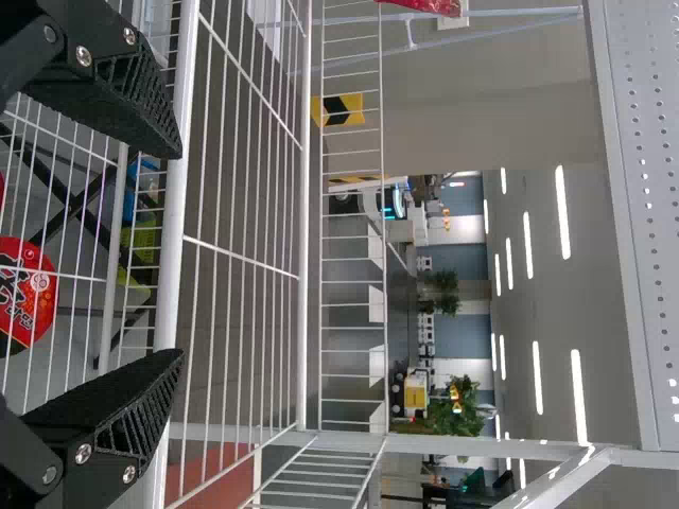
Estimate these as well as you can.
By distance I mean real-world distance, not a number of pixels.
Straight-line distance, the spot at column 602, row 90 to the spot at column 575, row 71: 1.212 m.
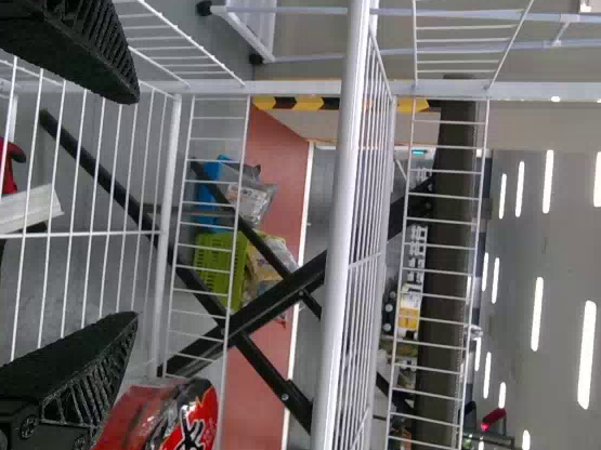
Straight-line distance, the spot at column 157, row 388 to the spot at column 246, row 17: 1.230 m.
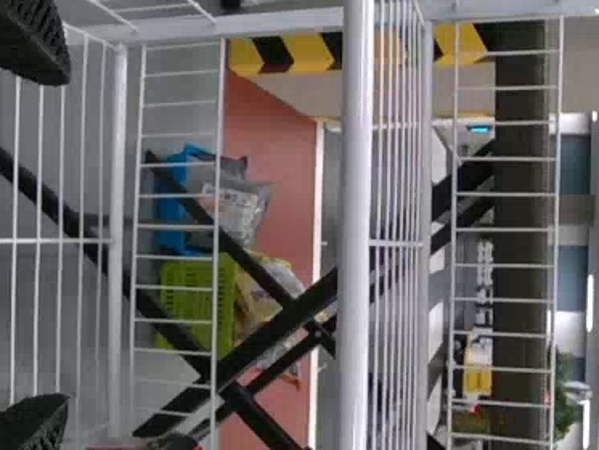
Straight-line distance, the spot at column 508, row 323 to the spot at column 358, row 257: 0.260 m.
